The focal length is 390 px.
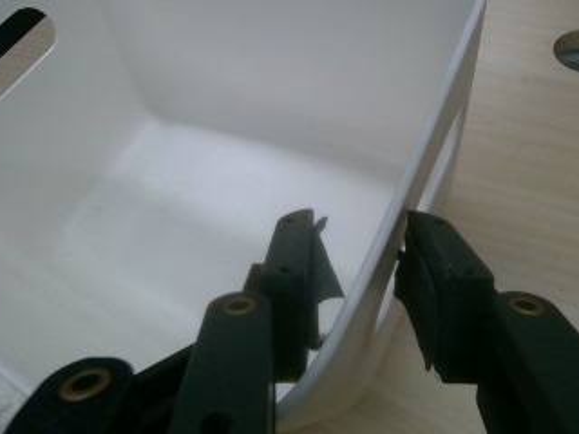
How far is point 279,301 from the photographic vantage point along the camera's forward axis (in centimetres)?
7.4

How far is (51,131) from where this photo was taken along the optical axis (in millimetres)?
278

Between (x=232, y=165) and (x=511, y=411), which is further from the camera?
(x=232, y=165)

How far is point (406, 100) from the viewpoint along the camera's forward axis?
0.220 m

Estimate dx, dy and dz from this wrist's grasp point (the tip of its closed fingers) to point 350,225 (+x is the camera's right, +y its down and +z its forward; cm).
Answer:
(1.8, -0.1, 12.8)

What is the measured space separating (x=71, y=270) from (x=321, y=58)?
207 millimetres

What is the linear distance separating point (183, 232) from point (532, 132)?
241 millimetres

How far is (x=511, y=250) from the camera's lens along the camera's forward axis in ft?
0.705

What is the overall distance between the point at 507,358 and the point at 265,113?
0.240 m

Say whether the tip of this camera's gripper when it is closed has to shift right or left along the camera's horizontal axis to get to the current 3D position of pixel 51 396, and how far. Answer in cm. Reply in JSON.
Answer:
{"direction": "left", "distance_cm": 5.1}

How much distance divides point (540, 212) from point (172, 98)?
26.3cm

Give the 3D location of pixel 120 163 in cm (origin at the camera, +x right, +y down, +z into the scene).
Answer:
(-12.5, -4.0, 30.4)

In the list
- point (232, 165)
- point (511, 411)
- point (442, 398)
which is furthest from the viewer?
point (232, 165)

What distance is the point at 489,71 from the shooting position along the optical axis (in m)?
0.282

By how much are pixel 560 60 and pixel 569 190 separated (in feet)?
0.421

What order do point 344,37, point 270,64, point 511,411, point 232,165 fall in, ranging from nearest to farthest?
point 511,411 → point 344,37 → point 270,64 → point 232,165

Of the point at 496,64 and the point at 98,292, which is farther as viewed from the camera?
the point at 496,64

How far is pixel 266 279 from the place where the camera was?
74 millimetres

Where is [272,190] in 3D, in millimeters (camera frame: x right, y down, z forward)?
(-11, -17, 264)

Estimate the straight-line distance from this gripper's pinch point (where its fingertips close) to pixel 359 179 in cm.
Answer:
14.7

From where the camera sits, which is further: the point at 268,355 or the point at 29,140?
the point at 29,140

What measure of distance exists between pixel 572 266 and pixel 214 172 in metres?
0.230

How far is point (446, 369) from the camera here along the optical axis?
0.072 m

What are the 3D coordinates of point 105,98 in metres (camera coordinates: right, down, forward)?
(-0.131, -0.085, 0.293)

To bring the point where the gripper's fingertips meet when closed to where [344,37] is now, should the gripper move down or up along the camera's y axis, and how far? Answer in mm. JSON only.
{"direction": "up", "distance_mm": 106}

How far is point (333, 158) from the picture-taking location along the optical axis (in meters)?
0.261

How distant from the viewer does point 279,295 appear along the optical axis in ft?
0.242
